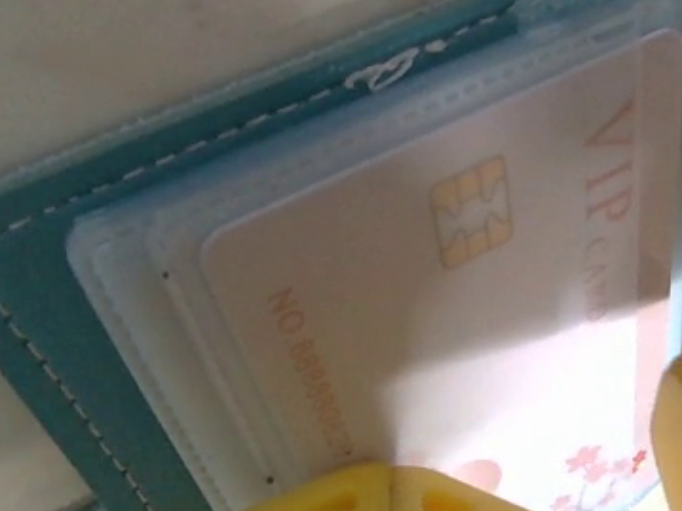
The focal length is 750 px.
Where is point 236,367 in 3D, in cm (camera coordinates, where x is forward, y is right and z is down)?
(7.5, -1.0, 1.1)

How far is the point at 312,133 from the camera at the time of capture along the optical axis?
0.07 meters

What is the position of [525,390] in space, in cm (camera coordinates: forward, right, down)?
(9.7, 2.4, 1.8)

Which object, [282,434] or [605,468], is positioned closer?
[282,434]

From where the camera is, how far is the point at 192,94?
0.07 metres

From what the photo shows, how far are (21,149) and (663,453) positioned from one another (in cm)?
7.4

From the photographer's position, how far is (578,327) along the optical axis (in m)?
0.09

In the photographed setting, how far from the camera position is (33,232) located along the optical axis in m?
0.06

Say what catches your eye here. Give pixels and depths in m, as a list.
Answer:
- credit card (416, 320): 0.082 m
- sleeve (141, 291): 0.068 m
- card holder (14, 278): 0.065 m

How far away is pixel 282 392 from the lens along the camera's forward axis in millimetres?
79

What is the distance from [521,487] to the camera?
0.358 feet

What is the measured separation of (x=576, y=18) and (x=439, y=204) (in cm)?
2.3

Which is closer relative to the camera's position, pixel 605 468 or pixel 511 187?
pixel 511 187

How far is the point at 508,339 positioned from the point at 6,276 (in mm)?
55

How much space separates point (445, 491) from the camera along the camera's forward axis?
0.271 ft

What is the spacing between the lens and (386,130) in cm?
6.9

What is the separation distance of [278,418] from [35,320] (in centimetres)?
2.7
